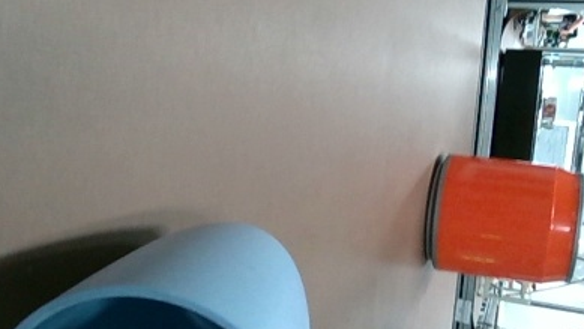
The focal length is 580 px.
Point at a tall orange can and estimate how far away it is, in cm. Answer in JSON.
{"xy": [502, 215], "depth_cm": 80.0}
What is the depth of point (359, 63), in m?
0.448
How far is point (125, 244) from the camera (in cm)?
20.6
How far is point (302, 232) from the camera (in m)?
0.370
